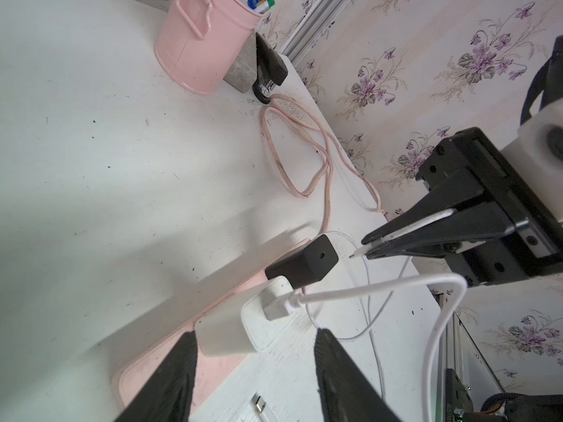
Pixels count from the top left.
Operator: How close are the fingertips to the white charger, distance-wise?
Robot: 1.5in
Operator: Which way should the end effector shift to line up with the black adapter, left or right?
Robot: right
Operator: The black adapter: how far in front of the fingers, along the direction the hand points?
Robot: 3.7in
